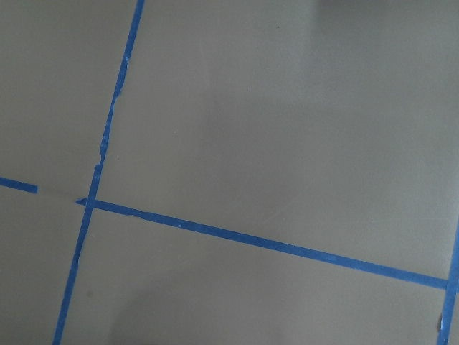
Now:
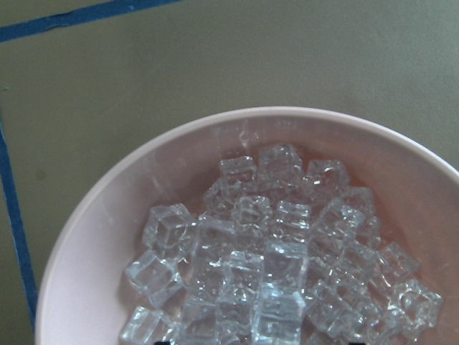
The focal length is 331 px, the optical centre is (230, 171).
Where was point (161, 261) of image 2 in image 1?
out of view
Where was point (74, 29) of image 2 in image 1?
[143, 221]
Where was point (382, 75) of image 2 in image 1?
[304, 328]
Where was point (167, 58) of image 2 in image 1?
[187, 261]
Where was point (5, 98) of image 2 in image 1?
[88, 241]
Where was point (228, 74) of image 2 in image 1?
[218, 286]
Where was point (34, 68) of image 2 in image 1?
[111, 232]
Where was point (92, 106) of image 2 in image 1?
[135, 268]
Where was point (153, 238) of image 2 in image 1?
out of view
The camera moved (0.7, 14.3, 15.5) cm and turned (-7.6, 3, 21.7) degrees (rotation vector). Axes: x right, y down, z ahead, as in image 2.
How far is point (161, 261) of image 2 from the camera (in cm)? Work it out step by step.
In image 1: out of view, so can't triangulate
Depth ≈ 19.3 cm
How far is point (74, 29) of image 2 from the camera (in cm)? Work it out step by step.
In image 1: (143, 221)
Lens distortion: small
Without the rotation = (143, 221) rotated by (7.6, -3, -21.7) degrees = (143, 210)
Shift in y = 210 − 29 = 181 px
Pixels from centre = 210 − 171 = 39 px
Depth = (focal length × move down − pixels from centre × move ahead) / shift = (331 × 14.3 − 39 × 15.5) / 181 = (4733.3 − 604.5) / 181 = 4128.8 / 181 = 22.8 cm
